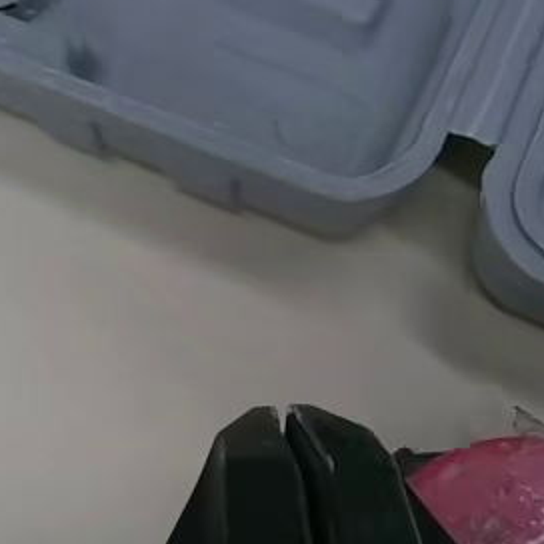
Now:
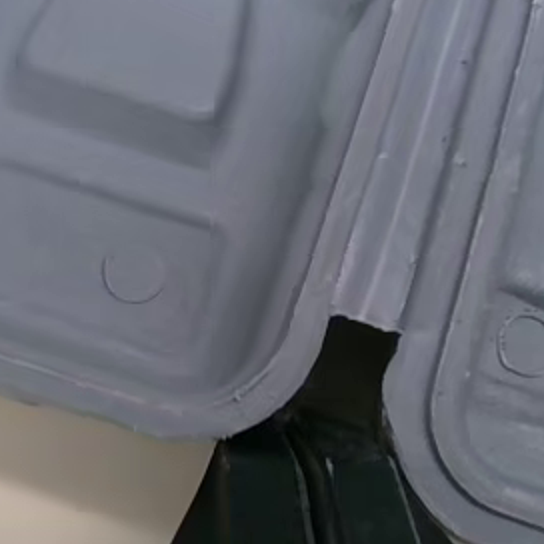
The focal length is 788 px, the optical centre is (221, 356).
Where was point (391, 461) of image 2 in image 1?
[485, 233]
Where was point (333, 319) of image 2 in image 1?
[449, 134]
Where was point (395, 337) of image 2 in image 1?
[493, 148]
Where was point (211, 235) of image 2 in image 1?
[359, 103]
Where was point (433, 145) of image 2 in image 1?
[530, 28]
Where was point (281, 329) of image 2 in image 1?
[412, 140]
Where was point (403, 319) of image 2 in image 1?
[500, 137]
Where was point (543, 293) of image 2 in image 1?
out of view
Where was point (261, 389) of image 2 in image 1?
[398, 166]
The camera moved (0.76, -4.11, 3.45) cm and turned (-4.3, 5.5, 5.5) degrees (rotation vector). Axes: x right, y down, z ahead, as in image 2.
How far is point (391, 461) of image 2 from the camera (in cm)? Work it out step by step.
In image 1: (485, 233)
Lens distortion: small
Without the rotation = (485, 233) rotated by (4.3, -5.5, -5.5) degrees = (391, 155)
Shift in y = 155 - 461 = -306 px
Pixels from centre = 155 - 356 = -201 px
Depth = (focal length · move down - pixels from centre · move ahead) / shift = (788 · (-4.11) - (-201) · 3.45) / (-306) = (-3238.68 - (-693.45)) / (-306) = -2545.23 / (-306) = 8.3 cm
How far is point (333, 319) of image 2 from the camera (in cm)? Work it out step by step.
In image 1: (449, 134)
Lens distortion: small
Without the rotation = (449, 134) rotated by (4.3, -5.5, -5.5) degrees = (349, 57)
Shift in y = 57 - 319 = -262 px
Pixels from centre = 57 - 356 = -299 px
Depth = (focal length · move down - pixels from centre · move ahead) / shift = (788 · (-4.11) - (-299) · 3.45) / (-262) = (-3238.68 - (-1031.55)) / (-262) = -2207.13 / (-262) = 8.4 cm
